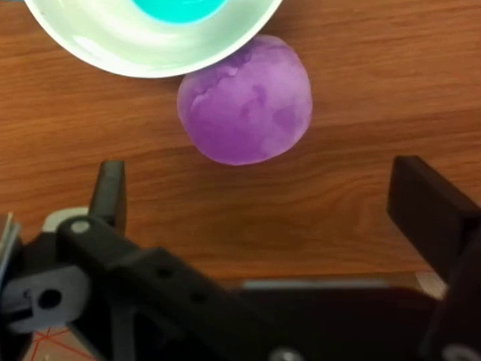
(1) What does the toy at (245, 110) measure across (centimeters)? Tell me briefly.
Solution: A gripper closing on the toy at (245, 110) needs an opening of about 6.3 cm.
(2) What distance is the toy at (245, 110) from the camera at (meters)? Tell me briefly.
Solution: In camera coordinates, the toy at (245, 110) has a depth of 0.221 m.
